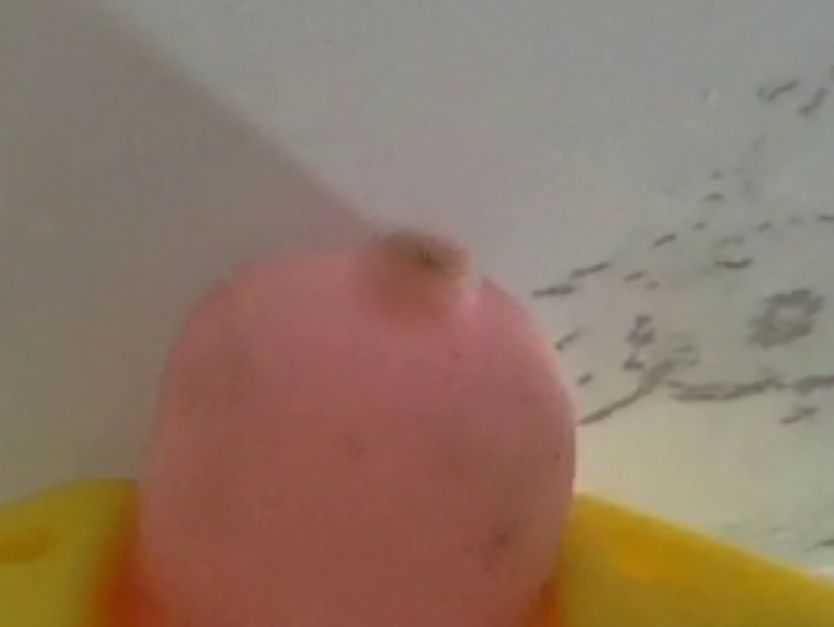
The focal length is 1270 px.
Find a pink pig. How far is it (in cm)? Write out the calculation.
Pixel: (366, 428)
Opposite edges: (130, 575), (540, 595)
Span in pixels = √((540 − 130)² + (595 − 575)²) = 410 px
Real span ≈ 2.6 cm
Distance from the camera = focal length × real span / span in pixels = 1270 × 2.6 / 410 = 8.1 cm
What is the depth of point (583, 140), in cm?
9.4
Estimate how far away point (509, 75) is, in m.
0.09
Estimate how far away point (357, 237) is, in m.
0.09
